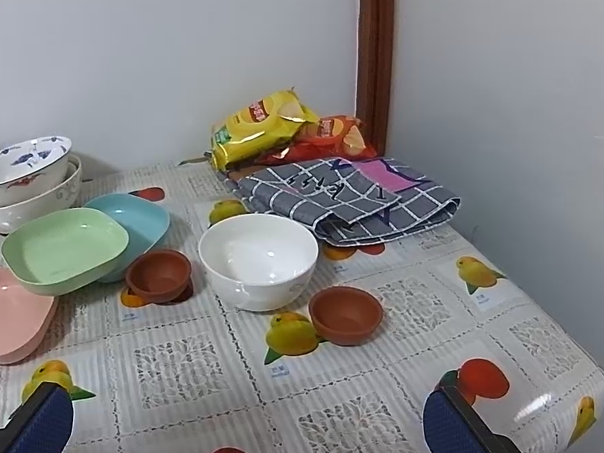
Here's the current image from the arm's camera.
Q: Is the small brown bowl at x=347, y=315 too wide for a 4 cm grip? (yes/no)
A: Yes.
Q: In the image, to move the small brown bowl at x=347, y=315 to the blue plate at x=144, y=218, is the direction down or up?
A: up
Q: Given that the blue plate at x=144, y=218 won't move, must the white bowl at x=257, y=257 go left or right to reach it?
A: left
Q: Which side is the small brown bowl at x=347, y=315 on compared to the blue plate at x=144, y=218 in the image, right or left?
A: right
